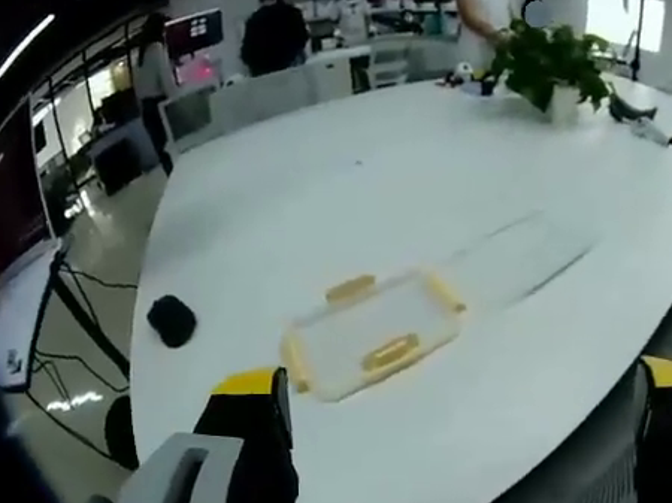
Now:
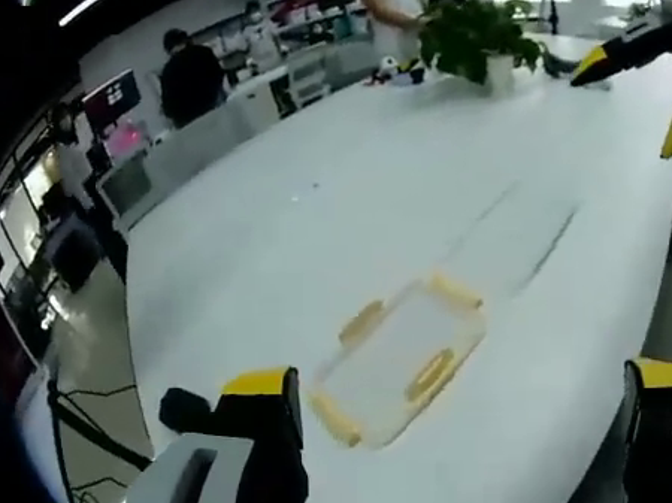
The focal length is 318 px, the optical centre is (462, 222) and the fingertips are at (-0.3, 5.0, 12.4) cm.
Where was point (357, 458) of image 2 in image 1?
[300, 405]
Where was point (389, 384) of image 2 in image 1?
[351, 351]
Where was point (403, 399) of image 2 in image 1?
[359, 367]
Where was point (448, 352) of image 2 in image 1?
[414, 339]
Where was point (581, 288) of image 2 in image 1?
[566, 323]
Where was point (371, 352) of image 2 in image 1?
[350, 320]
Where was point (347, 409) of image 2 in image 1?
[308, 360]
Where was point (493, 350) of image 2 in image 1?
[460, 351]
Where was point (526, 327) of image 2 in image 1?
[498, 342]
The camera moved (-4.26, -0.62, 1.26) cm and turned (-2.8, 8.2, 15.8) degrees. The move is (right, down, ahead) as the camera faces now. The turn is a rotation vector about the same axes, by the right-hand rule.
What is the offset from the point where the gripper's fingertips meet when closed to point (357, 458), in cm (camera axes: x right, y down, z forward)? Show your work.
Same point in image 1: (300, 405)
Lens distortion: noticeable, but triangulation still works here
Without the rotation = (300, 405) rotated by (2.8, -8.2, -15.8) degrees = (303, 442)
Disparity in x = 303 - 357 = -54 px
Pixels from centre = 303 - 462 = -159 px
Depth = (focal length * move right - pixels from centre * move ahead) / disparity = (318 * (-4.26) - (-159) * 1.26) / (-54) = (-1354.68 - (-200.34)) / (-54) = -1154.34 / (-54) = 21.4 cm
Right of the camera ~ -9.3 cm
Down from the camera ~ 21.2 cm
Offset = (right, down, depth) - fingertips = (-9.3, 21.2, 21.4) - (-0.3, 5.0, 12.4) = (-9.0, 16.2, 9.0) cm
Between the fingers? no
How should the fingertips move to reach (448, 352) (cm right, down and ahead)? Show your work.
Same point in image 1: (414, 339)
Lens distortion: small
Without the rotation = (414, 339) rotated by (2.8, -8.2, -15.8) degrees = (400, 339)
Disparity in x = 400 - 448 = -48 px
Pixels from centre = 400 - 462 = -62 px
Depth = (focal length * move right - pixels from centre * move ahead) / disparity = (318 * (-4.26) - (-62) * 1.26) / (-48) = (-1354.68 - (-78.12)) / (-48) = -1276.56 / (-48) = 26.6 cm
Right of the camera ~ -1.2 cm
Down from the camera ~ 11.6 cm
Offset = (right, down, depth) - fingertips = (-1.2, 11.6, 26.6) - (-0.3, 5.0, 12.4) = (-0.9, 6.6, 14.2) cm
Between the fingers? no
